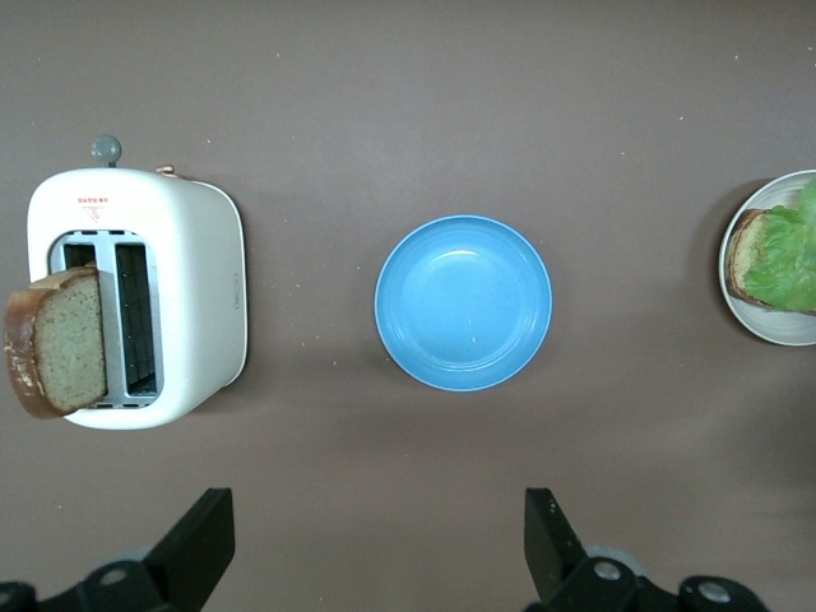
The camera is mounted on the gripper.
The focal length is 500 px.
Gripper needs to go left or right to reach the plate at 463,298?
Confirmed: right.

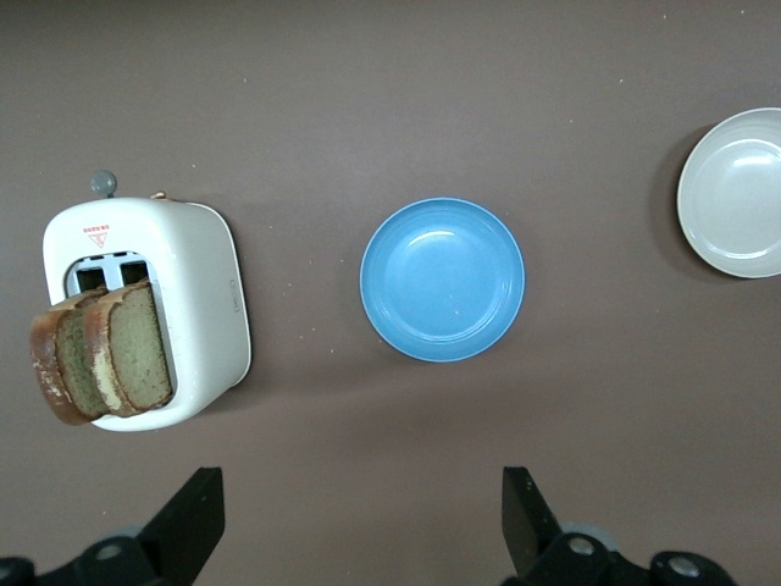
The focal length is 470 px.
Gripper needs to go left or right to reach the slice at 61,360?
Confirmed: left.

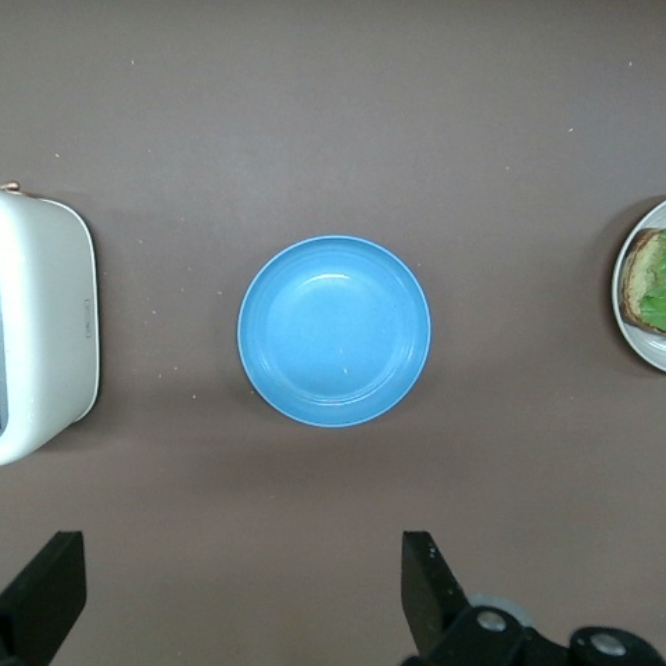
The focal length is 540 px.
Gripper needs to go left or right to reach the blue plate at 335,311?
Confirmed: right.

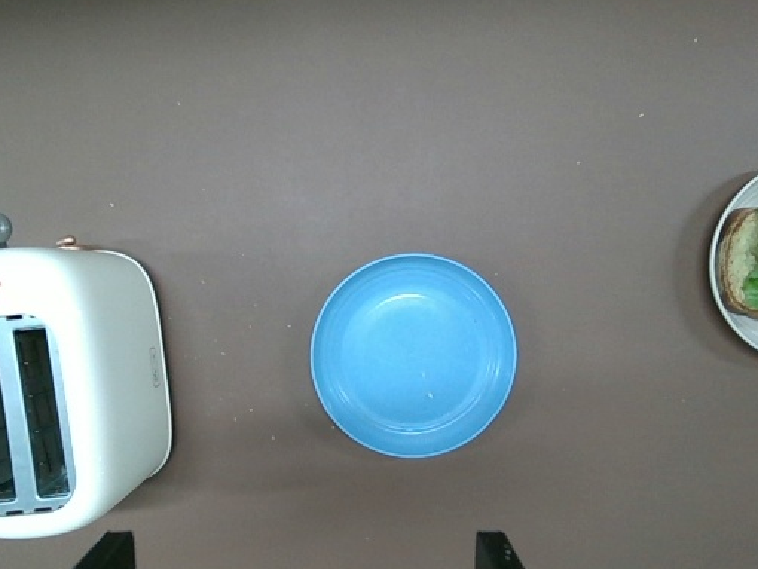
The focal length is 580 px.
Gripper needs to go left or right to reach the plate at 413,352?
Confirmed: right.

